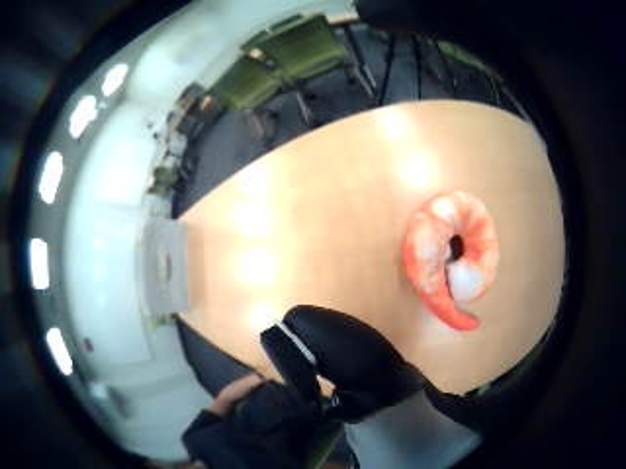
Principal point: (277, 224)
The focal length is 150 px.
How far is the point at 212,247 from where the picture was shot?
0.37 meters

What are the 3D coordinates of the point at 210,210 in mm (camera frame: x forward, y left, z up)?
(396, 187, 40)

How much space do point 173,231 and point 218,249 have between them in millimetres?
265

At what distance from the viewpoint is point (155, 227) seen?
428 mm

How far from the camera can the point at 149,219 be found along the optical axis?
0.41 metres

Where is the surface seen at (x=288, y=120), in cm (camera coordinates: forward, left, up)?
(132.5, -10.4, 104.6)

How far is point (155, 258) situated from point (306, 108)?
1.33 meters

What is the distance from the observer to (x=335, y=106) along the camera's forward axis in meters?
1.02

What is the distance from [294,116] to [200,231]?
4.757 feet

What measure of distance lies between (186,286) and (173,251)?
0.437ft

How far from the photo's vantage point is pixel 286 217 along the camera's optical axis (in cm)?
25.6

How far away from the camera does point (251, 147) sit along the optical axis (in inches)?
61.05

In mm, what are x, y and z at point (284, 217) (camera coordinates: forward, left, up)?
(257, -11, 11)

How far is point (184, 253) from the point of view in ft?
1.62

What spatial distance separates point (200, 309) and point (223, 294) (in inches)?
6.23

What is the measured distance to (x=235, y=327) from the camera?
288 millimetres

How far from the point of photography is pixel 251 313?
0.27 meters
